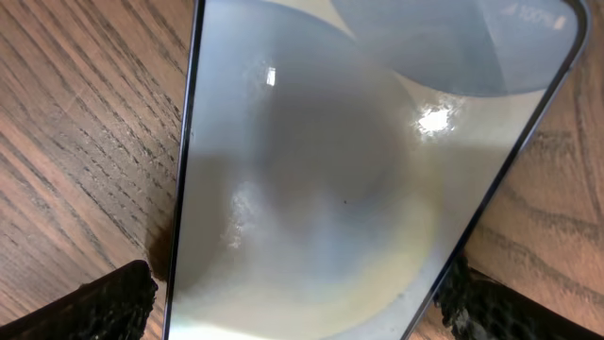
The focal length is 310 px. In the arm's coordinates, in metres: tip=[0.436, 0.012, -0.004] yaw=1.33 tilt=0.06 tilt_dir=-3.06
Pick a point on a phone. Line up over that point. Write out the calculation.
Phone: at (365, 103)
Spot straight below the gripper: (299, 279)
Gap right in the picture ≈ 0.016 m
Gap up in the picture ≈ 0.054 m
Picture right, in the arm's axes = (cos(yaw), sin(yaw)) = (cos(1.33), sin(1.33)) = (0.238, 0.971)
Picture up, in the arm's axes = (-sin(yaw), cos(yaw)) = (-0.971, 0.238)
Move = gap right × picture right + gap up × picture up = 0.016 × (0.238, 0.971) + 0.054 × (-0.971, 0.238) = (-0.049, 0.028) m
Target = tip + move = (0.436, 0.012) + (-0.049, 0.028) = (0.387, 0.040) m
Distance to move = √((-0.049)² + 0.028²) = 0.056 m
Lined up already (within 0.02 m)? 0.056 ≥ 0.02, so no
